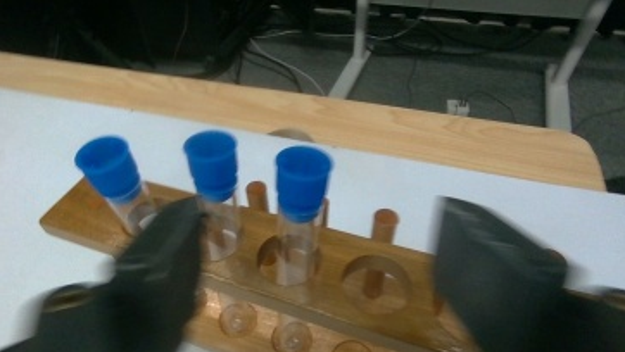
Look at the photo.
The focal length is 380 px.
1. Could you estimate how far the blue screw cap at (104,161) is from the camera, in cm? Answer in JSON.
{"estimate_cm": 12}
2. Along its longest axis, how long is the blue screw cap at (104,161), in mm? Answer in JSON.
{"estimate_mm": 21}
